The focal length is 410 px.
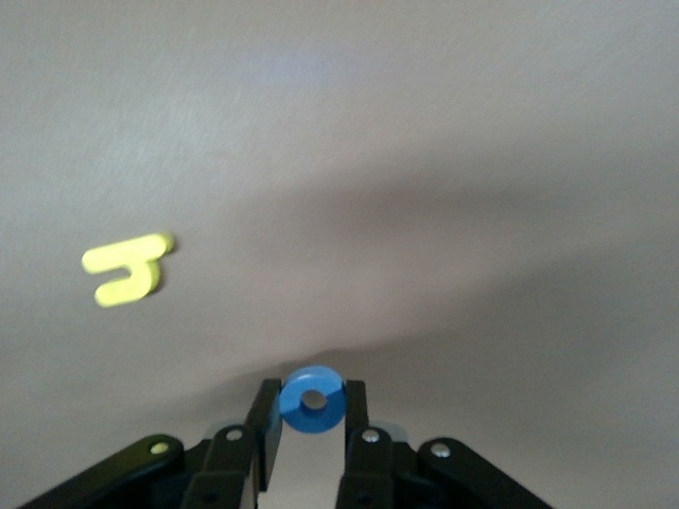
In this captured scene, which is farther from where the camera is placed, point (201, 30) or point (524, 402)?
point (524, 402)

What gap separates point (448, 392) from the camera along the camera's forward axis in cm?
18.0

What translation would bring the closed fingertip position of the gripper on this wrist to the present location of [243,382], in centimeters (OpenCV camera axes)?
(-3.2, -0.5, 1.5)

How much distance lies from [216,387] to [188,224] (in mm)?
72

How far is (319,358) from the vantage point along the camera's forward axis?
0.581 feet

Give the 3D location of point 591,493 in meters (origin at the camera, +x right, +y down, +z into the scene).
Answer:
(0.117, 0.112, 0.191)

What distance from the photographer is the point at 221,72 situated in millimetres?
154

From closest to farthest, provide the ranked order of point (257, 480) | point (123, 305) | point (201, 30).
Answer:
point (257, 480), point (201, 30), point (123, 305)

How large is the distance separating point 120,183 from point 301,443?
0.136 meters

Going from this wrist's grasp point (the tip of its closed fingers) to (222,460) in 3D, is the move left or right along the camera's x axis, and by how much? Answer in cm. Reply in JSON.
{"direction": "left", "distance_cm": 2.0}

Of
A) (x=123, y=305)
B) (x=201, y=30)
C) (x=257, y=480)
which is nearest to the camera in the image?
(x=257, y=480)

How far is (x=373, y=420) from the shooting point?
18.2 centimetres

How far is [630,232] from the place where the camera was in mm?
166

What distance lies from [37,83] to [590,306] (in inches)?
9.36

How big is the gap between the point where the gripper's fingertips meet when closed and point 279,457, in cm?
4.4

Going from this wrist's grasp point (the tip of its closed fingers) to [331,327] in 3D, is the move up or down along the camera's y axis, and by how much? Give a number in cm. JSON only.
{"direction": "up", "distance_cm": 3.0}

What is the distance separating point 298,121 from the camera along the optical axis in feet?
0.516

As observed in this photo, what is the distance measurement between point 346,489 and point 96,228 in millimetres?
141

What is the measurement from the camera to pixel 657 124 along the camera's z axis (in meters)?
0.157

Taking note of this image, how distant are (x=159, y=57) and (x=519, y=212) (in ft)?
0.496

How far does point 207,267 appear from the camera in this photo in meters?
0.169

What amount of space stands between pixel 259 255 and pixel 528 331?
118mm

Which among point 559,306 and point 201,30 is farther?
point 559,306

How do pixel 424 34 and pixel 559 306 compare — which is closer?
pixel 424 34

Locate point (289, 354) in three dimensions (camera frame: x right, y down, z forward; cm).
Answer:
(-2.3, 4.2, 17.7)

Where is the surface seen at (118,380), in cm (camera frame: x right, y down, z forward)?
(-9.8, 5.5, 17.9)

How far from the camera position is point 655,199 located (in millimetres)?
163
